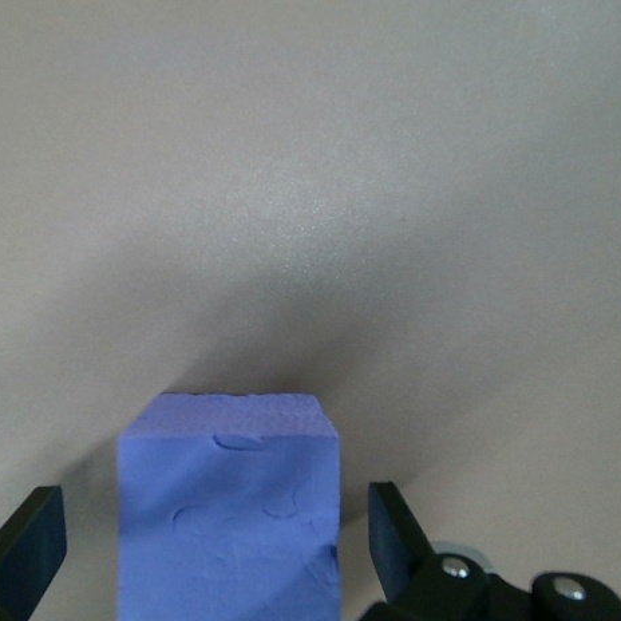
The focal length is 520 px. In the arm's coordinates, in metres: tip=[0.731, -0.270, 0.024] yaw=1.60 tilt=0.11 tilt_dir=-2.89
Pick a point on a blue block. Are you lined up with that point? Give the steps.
Blue block: at (229, 477)
Spot straight below the gripper: (218, 490)
Error right in the image ~ 0.005 m
Error up in the image ~ 0.013 m
Image right, in the arm's axes = (cos(yaw), sin(yaw)) = (cos(1.60), sin(1.60)) = (-0.029, 1.000)
Image up, in the arm's axes = (-sin(yaw), cos(yaw)) = (-1.000, -0.029)
Move = error right * image right + error up * image up = 0.005 * (-0.029, 1.000) + 0.013 * (-1.000, -0.029) = (-0.013, 0.005) m
Goal = tip + move = (0.731, -0.270) + (-0.013, 0.005) = (0.718, -0.265) m
Length of the move = sqrt((-0.013)**2 + 0.005**2) = 0.014 m
Lined up (within 0.02 m)? 0.014 < 0.02, so yes
